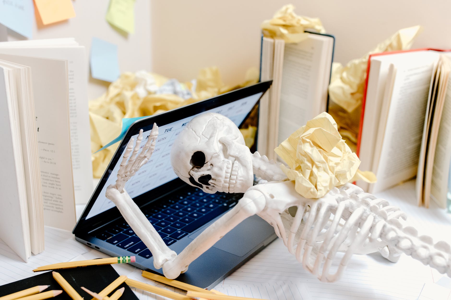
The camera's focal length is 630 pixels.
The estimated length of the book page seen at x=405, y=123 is twenty-five centimetres.
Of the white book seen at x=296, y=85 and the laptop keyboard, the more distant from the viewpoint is the white book.
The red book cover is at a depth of one hundred ten centimetres.
